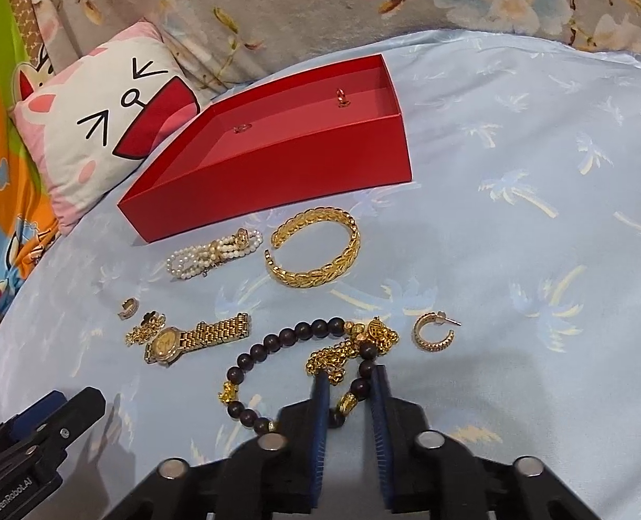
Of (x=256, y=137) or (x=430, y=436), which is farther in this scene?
(x=256, y=137)

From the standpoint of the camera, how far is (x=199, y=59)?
55.5 centimetres

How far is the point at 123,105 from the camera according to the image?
45.0 cm

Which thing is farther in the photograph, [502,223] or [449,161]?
[449,161]

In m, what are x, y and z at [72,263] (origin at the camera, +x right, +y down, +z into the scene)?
(-0.330, -0.008, 0.340)

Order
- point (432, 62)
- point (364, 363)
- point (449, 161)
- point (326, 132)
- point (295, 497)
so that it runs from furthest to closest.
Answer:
point (432, 62) → point (449, 161) → point (326, 132) → point (364, 363) → point (295, 497)

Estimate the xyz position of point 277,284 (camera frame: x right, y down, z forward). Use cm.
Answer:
(-2.4, 1.3, 18.1)

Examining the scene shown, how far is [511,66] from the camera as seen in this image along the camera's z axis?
0.989 feet

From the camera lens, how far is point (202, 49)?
1.746ft

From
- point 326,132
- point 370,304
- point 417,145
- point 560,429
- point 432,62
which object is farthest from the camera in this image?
point 432,62

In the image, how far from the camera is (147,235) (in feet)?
0.883

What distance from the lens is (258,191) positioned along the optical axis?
22.8 cm

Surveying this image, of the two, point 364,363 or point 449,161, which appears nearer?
point 364,363

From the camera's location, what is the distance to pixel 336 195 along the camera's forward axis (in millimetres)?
226

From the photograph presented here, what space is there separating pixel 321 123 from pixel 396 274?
0.790 feet

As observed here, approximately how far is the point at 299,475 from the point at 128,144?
1.920ft

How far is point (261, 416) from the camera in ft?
0.413

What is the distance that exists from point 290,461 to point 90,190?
58.2 cm

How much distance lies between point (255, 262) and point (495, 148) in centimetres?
19.7

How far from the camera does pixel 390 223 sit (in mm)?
188

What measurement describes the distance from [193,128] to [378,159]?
0.279 m

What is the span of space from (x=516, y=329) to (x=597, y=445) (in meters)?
0.061

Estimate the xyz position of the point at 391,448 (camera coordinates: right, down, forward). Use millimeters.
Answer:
(18, 48, 71)
